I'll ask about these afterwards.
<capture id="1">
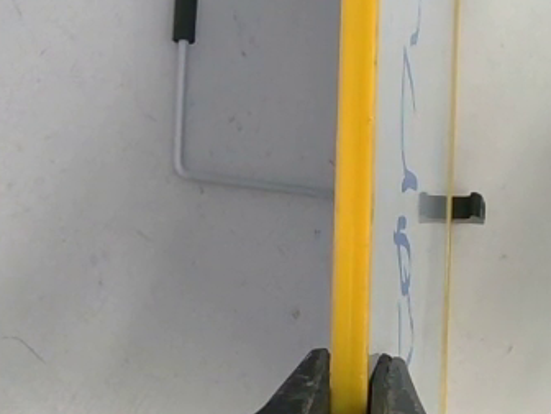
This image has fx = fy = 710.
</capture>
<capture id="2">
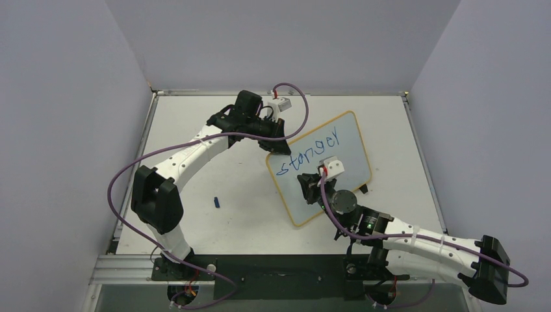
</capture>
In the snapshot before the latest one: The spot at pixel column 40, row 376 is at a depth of 31.2 cm.
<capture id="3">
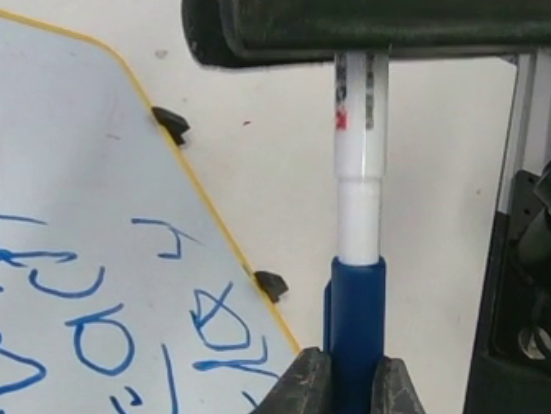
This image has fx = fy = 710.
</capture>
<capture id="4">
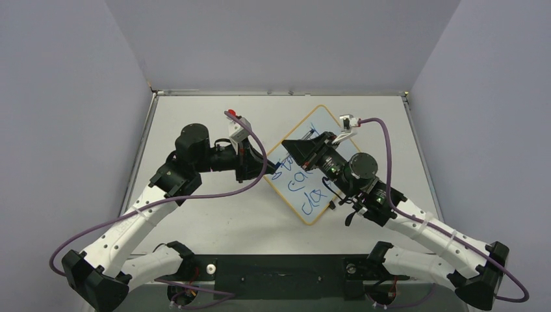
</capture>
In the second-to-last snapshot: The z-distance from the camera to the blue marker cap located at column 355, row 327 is 13.5 cm.
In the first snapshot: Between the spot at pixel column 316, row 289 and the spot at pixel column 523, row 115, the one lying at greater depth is the spot at pixel column 523, row 115.
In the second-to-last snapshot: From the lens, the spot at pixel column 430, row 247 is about 57.7 cm away.
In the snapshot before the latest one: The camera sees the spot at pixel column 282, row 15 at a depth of 11.4 cm.
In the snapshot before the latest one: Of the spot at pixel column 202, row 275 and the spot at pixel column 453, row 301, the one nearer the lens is the spot at pixel column 202, row 275.
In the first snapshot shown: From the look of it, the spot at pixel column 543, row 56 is 45.1 cm from the camera.
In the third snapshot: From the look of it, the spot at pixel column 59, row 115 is 47.9 cm from the camera.
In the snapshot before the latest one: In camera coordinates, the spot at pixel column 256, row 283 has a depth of 49.4 cm.
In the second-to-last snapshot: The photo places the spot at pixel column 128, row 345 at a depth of 37.5 cm.
